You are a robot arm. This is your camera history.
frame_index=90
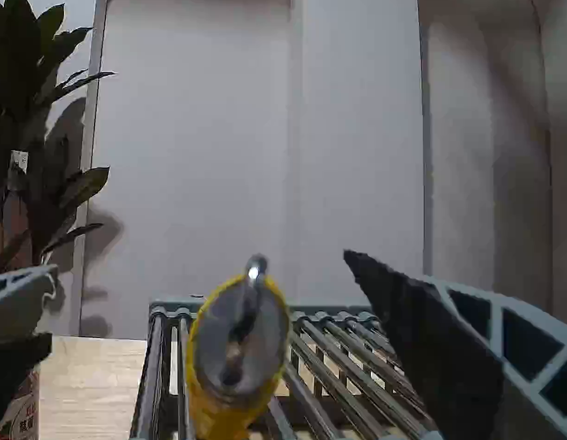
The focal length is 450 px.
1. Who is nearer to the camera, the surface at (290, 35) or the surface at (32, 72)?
Of the two, the surface at (290, 35) and the surface at (32, 72), the one nearest the camera is the surface at (32, 72).
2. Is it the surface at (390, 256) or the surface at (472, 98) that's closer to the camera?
Of the surface at (390, 256) and the surface at (472, 98), the shallower in depth is the surface at (390, 256).
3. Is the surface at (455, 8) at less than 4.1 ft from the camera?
no
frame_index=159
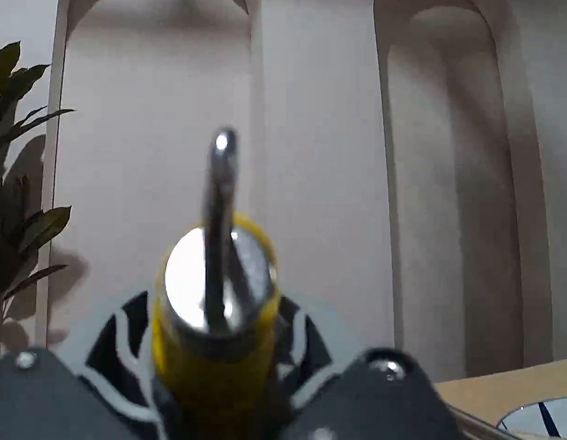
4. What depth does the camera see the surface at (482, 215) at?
The z-distance from the camera to the surface at (482, 215) is 7.2 ft.
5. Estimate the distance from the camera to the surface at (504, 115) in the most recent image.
The distance from the camera to the surface at (504, 115) in the most recent image is 7.4 ft.
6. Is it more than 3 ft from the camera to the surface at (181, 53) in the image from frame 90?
yes
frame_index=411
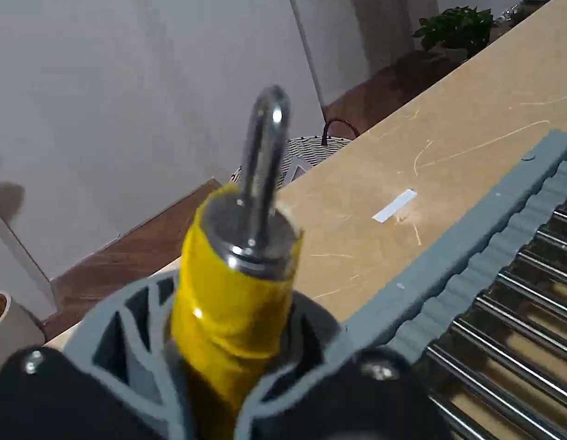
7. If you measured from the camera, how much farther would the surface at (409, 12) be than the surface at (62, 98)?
With the surface at (62, 98) set to zero depth, the surface at (409, 12) sits at 2.5 ft.
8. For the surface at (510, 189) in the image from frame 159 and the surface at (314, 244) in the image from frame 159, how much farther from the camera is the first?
The camera's distance to the surface at (510, 189) in the image from frame 159 is greater than its distance to the surface at (314, 244) in the image from frame 159 by 1.7 ft.
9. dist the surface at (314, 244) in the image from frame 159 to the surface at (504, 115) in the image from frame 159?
Between the surface at (314, 244) in the image from frame 159 and the surface at (504, 115) in the image from frame 159, the distance is 4.2 ft.
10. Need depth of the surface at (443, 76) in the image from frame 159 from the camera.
The surface at (443, 76) in the image from frame 159 is at a depth of 7.1 ft.
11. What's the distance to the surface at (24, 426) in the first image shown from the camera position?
Along the camera's viewing axis, the surface at (24, 426) in the first image shown is 0.7 ft out.
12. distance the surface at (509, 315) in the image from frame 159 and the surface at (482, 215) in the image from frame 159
The distance of the surface at (509, 315) in the image from frame 159 from the surface at (482, 215) in the image from frame 159 is about 1.6 ft.
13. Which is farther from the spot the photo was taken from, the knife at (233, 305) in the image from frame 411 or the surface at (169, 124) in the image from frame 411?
Between the knife at (233, 305) in the image from frame 411 and the surface at (169, 124) in the image from frame 411, the object deeper in the scene is the surface at (169, 124) in the image from frame 411.
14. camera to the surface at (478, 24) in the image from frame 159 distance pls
The surface at (478, 24) in the image from frame 159 has a depth from the camera of 7.4 ft.
